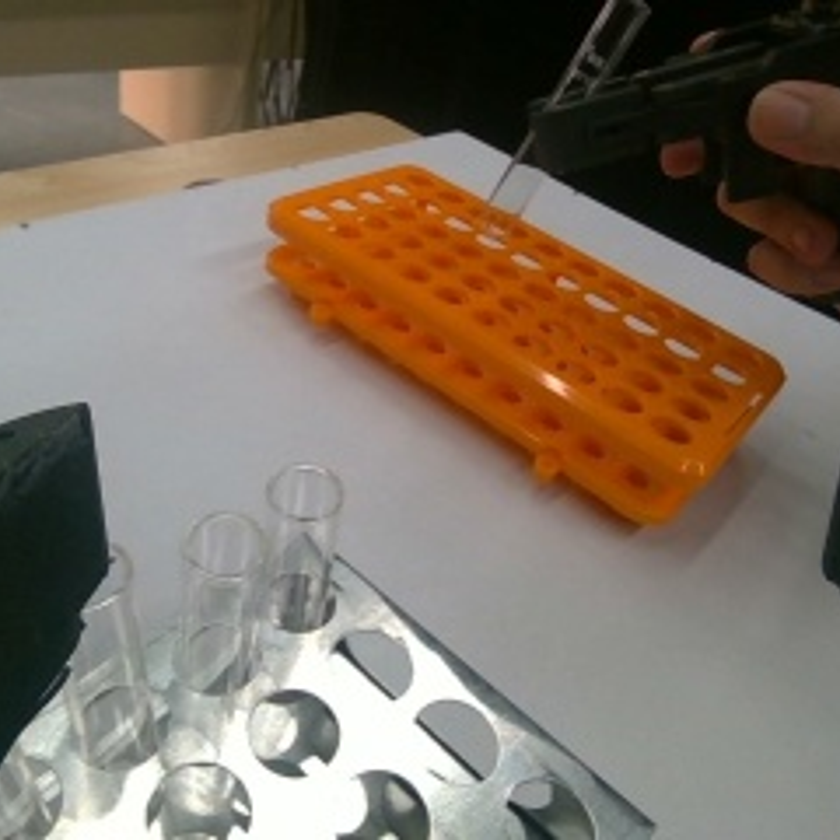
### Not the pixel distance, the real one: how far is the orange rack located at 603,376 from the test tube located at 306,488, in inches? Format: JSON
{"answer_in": 8.0}

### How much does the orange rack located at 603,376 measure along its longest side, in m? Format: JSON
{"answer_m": 0.239}

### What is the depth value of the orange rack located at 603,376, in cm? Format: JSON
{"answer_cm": 32.2}

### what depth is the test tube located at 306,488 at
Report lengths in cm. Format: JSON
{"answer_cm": 15.2}

